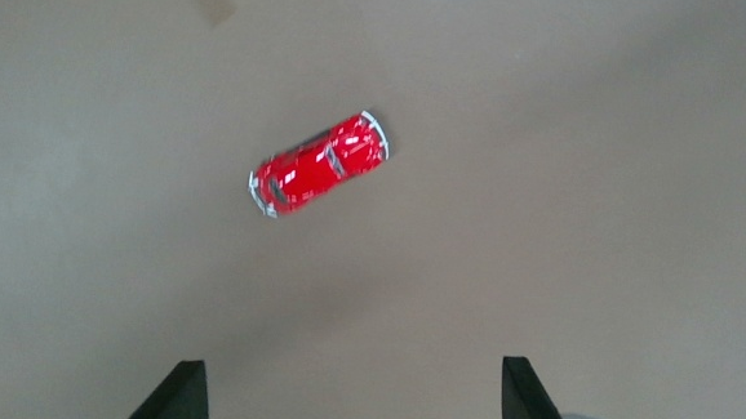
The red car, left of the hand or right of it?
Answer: left
